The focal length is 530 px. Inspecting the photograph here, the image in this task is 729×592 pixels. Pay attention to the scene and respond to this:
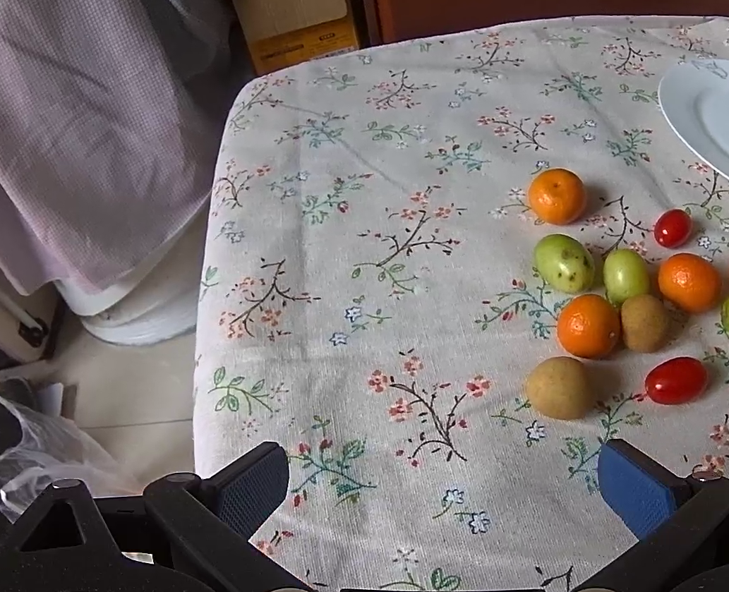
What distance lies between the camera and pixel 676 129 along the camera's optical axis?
11.87 inches

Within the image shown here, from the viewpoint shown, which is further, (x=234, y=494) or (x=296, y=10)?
(x=296, y=10)

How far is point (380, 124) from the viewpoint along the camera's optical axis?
378 mm

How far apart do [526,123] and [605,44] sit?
0.471 feet

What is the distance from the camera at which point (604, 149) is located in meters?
0.32

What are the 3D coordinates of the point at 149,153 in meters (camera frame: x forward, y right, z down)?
(0.550, -0.248, -0.161)

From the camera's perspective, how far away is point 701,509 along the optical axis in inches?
2.82

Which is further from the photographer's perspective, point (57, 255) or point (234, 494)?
point (57, 255)

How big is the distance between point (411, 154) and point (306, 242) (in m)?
0.10

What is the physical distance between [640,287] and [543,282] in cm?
5.2

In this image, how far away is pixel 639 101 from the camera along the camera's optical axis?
0.35 meters

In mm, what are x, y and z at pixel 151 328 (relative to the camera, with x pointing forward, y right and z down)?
(718, -310, 43)

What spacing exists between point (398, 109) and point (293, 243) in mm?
151

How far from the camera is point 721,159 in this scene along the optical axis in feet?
0.93

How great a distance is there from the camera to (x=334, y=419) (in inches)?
9.22

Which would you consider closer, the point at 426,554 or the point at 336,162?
the point at 426,554

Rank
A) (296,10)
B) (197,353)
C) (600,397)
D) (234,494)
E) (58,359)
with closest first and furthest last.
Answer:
(234,494), (600,397), (197,353), (296,10), (58,359)

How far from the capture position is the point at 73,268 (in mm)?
560

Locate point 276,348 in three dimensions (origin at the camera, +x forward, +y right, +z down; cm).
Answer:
(26.3, -4.4, 2.6)

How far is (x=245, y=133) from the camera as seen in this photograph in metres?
0.40

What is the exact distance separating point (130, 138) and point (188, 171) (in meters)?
0.08

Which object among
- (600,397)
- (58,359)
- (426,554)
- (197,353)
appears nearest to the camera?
(426,554)

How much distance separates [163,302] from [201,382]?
18.36 inches
